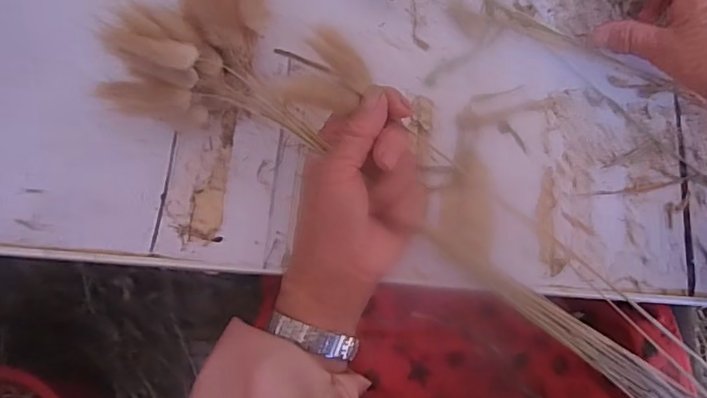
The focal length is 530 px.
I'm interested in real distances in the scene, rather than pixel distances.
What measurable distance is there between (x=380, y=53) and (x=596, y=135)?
0.576 ft

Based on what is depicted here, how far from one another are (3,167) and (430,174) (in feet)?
0.96

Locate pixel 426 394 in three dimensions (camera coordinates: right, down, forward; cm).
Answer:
(5.4, 14.0, 37.2)

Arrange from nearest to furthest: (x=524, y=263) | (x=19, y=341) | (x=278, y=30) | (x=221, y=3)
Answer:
(x=221, y=3) → (x=524, y=263) → (x=278, y=30) → (x=19, y=341)

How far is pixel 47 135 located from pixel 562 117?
1.210ft

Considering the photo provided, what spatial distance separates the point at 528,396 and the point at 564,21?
29.1cm

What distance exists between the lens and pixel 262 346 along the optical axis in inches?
12.19

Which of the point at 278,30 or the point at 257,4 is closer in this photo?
the point at 257,4

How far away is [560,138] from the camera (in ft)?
1.25

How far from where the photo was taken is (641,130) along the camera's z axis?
379mm

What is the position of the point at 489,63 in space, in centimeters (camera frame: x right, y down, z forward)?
(10.5, -10.3, 39.1)

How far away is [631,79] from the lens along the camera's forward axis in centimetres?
38.5

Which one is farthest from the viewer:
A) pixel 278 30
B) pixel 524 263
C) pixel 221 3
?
pixel 278 30

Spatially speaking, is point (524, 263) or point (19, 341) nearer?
point (524, 263)

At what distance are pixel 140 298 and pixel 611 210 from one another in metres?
0.71

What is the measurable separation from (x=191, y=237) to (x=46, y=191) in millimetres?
107

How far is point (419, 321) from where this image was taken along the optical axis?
0.38 m

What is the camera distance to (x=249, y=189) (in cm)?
38.1

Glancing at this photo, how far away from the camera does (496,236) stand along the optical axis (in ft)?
1.19

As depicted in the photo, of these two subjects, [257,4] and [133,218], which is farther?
[133,218]

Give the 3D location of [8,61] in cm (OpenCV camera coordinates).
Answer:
(-23.5, -9.5, 41.0)

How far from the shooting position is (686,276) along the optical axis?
1.157 feet

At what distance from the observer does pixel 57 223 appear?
392mm
